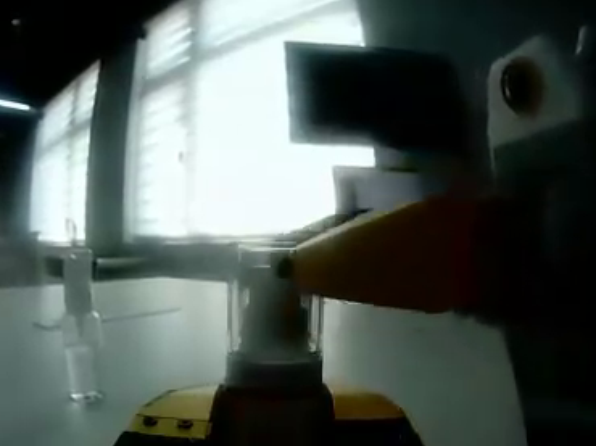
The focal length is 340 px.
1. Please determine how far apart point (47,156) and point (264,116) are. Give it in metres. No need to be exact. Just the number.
2.9
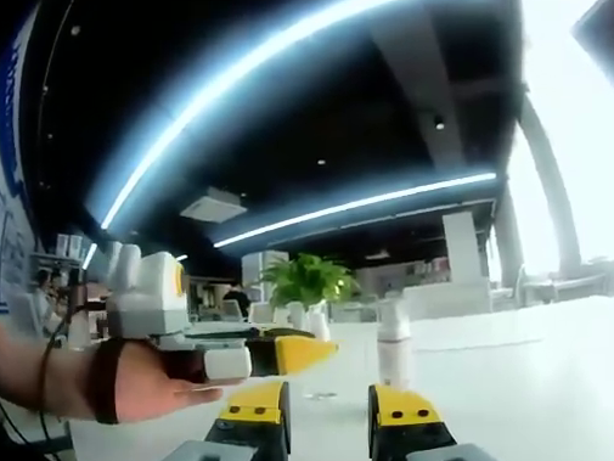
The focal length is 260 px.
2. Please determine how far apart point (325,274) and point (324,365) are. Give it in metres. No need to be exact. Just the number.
0.5
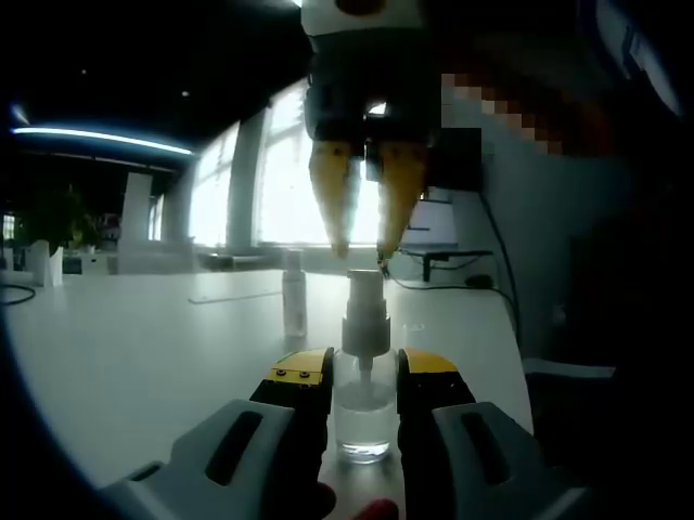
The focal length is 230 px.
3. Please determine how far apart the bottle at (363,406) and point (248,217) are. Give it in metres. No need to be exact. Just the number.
2.5
